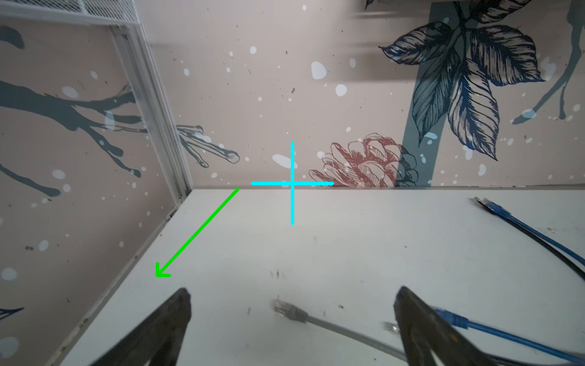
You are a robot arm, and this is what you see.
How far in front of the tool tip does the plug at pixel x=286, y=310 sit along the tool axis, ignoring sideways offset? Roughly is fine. 10 cm
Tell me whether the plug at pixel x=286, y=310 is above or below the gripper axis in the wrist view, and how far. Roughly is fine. 17 cm down
